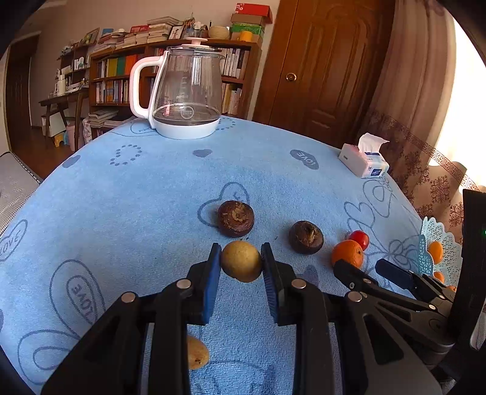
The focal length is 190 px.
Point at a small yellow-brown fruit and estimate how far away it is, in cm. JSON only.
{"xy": [241, 265], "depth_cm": 10.6}
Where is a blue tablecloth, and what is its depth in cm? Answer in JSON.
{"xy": [152, 188], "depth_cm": 21.6}
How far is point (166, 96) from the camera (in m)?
0.300
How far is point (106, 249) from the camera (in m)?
0.142
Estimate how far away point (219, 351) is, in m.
0.105
